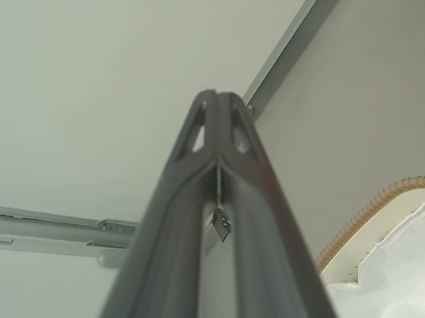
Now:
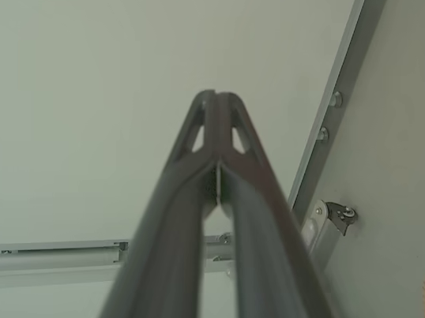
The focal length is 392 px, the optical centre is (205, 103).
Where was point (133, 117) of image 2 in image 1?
[43, 78]
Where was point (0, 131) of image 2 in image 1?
out of view
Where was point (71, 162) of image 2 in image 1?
out of view
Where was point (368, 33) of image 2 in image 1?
[294, 59]
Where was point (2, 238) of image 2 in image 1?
out of view
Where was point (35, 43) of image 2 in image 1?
out of view
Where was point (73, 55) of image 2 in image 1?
out of view
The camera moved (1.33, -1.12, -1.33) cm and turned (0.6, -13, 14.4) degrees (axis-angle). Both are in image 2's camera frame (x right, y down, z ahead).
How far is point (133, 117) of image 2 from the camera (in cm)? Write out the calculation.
Match in image 1: (43, 78)
Lens distortion: small
With the camera's turn undone = (43, 78) rotated by (-0.6, 13, -14.4) degrees = (138, 111)
Shift in y = 111 - 117 = -6 px, too small to triangulate
Estimated depth ≈ 81.1 cm
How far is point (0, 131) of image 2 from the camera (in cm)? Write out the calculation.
Match in image 1: out of view, so can't triangulate
Estimated depth ≈ 78.5 cm
